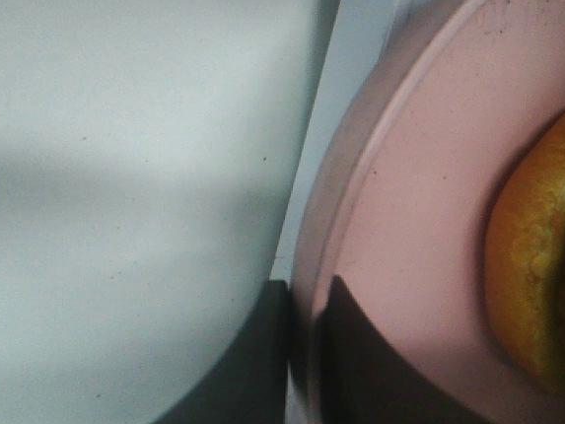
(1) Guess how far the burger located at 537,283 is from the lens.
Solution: 12.8 cm
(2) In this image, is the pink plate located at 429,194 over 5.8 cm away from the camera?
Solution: Yep
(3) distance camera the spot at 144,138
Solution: 17.6 cm
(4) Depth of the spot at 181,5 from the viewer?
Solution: 17.1 cm
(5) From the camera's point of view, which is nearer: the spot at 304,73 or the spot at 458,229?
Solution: The spot at 458,229
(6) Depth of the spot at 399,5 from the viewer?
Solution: 11.6 cm
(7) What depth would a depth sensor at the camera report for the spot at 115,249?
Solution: 18.2 cm
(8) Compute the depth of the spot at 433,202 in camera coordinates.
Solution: 12.8 cm
